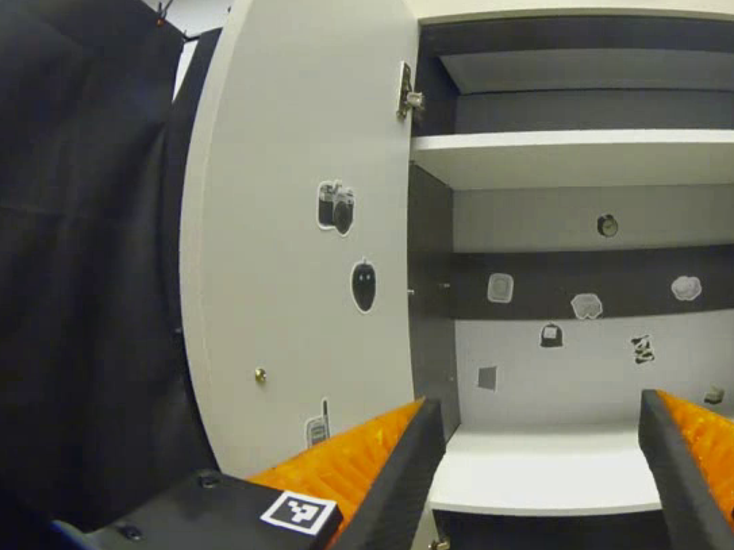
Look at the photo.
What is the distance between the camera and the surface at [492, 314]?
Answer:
about 0.650 metres
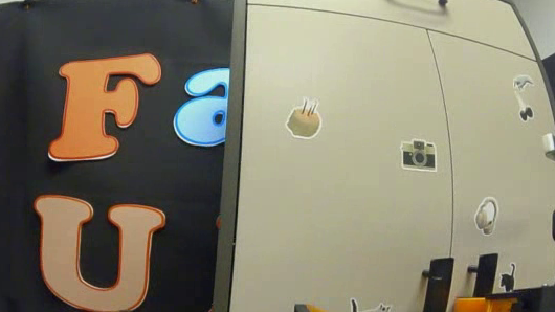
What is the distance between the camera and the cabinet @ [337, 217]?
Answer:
about 0.340 metres
